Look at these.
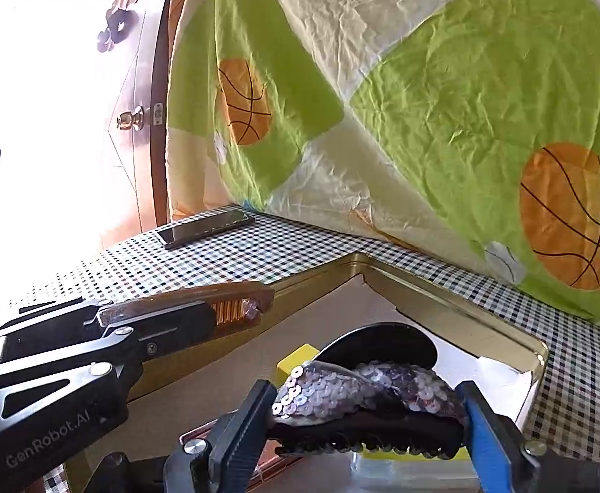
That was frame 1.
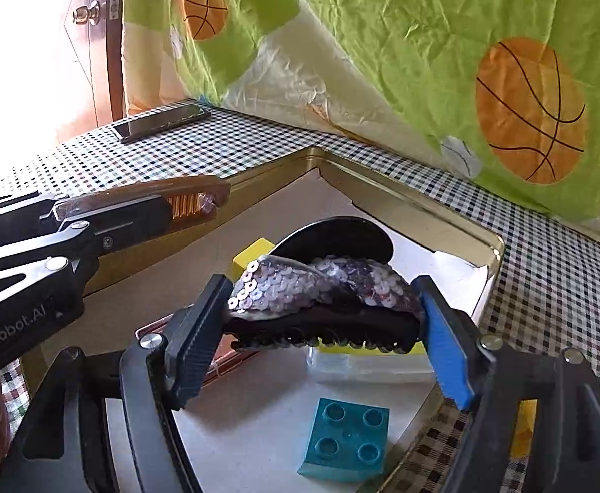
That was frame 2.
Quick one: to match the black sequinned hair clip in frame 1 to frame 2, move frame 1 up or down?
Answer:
up
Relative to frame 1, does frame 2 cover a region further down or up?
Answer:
down
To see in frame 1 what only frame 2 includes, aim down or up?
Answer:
down
